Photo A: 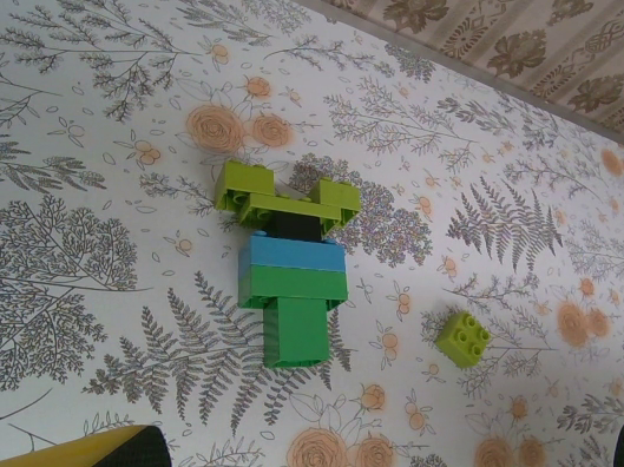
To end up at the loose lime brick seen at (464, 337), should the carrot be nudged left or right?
Right

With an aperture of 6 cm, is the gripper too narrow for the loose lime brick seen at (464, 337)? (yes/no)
No

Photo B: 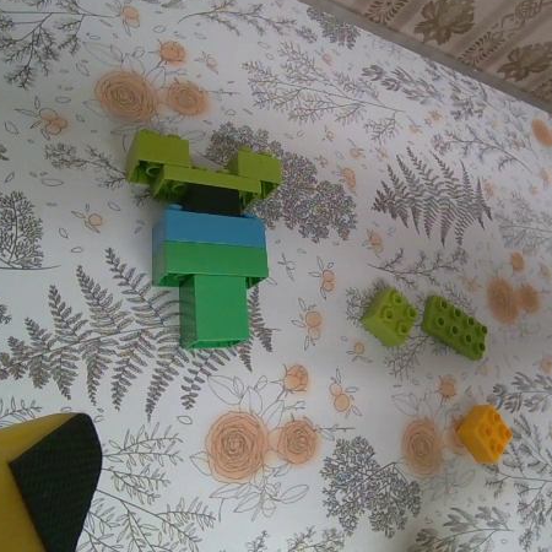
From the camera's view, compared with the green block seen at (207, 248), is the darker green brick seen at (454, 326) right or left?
Right

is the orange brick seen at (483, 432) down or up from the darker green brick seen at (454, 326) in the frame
Down

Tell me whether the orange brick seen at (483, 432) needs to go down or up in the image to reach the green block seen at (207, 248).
Up

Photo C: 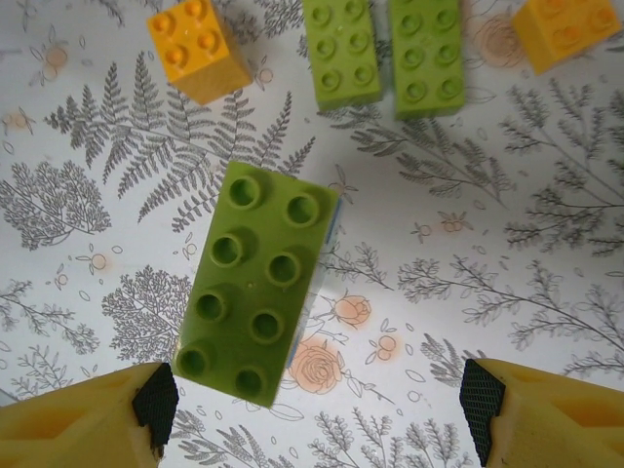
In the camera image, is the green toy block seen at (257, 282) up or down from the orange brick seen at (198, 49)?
Down

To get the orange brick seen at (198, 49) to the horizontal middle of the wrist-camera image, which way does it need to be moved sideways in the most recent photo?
Right

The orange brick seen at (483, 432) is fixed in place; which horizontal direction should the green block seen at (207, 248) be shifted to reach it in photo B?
Right

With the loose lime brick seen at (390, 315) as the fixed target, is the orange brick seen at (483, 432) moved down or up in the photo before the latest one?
Up

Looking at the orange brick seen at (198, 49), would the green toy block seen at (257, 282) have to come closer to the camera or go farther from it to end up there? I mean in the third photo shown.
Farther

